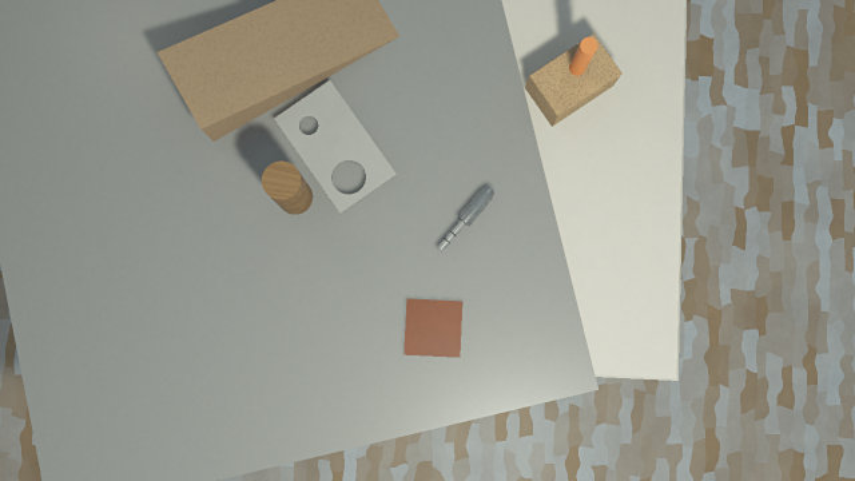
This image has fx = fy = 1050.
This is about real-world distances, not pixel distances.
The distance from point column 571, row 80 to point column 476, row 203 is 0.122 m.
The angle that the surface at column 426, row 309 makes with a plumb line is 90 deg.
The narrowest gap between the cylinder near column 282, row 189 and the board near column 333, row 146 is 0.008 m.
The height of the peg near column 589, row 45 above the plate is 0.061 m.
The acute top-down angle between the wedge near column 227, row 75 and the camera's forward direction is 59 deg.
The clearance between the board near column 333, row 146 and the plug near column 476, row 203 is 0.060 m.
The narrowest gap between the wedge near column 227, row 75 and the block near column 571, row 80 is 0.112 m.
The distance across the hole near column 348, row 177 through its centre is 0.028 m.
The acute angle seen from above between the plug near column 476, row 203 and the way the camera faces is 40 deg.
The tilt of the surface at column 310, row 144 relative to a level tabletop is 0 deg.
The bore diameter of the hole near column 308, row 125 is 0.016 m.
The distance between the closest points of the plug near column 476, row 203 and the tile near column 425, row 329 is 0.039 m.
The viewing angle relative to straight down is 6 deg.
